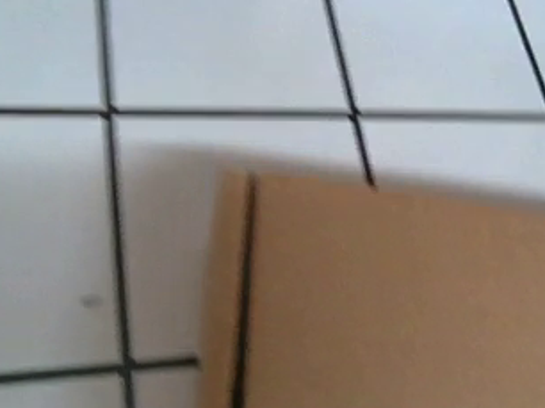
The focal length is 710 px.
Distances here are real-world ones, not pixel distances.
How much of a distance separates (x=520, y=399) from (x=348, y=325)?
62 mm

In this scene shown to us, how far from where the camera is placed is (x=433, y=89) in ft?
1.036

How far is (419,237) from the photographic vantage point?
25.3 centimetres

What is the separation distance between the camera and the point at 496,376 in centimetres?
22.7

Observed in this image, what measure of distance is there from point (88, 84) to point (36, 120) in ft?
0.082

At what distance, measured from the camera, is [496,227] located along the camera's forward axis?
25.7 centimetres

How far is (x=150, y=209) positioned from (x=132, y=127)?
36 millimetres

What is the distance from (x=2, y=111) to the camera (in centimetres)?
26.5

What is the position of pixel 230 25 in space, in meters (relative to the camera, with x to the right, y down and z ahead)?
(-0.017, -0.076, 0.308)

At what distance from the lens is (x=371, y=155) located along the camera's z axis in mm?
291

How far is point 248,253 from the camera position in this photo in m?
0.251

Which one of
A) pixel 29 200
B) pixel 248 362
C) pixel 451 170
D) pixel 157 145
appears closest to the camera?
pixel 248 362

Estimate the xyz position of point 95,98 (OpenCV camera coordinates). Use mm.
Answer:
(-67, -40, 276)

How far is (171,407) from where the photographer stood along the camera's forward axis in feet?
0.736

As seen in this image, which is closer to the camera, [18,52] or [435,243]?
[435,243]

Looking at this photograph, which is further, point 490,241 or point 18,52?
point 18,52

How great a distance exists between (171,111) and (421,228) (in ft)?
0.349

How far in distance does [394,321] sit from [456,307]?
0.023m

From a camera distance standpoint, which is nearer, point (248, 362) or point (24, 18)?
point (248, 362)

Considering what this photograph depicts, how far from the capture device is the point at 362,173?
0.285m

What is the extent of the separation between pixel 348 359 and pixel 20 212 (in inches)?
4.81

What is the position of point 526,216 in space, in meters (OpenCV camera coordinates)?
(0.098, 0.005, 0.268)

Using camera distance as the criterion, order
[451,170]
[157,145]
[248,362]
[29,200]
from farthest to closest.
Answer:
1. [451,170]
2. [157,145]
3. [29,200]
4. [248,362]
